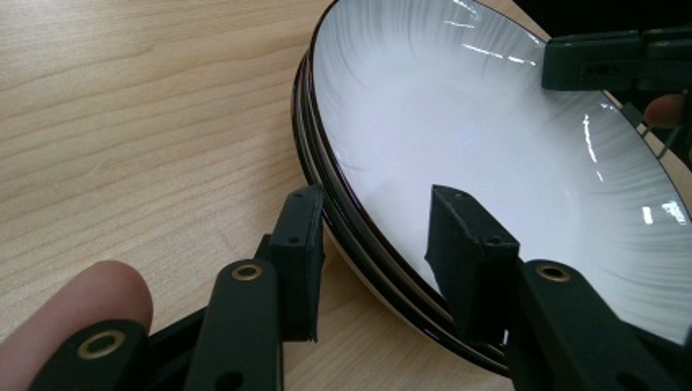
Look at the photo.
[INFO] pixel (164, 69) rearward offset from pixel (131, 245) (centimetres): 4
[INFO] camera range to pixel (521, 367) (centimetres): 6
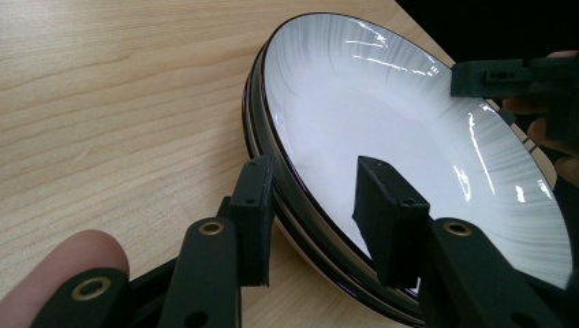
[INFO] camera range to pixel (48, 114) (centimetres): 13
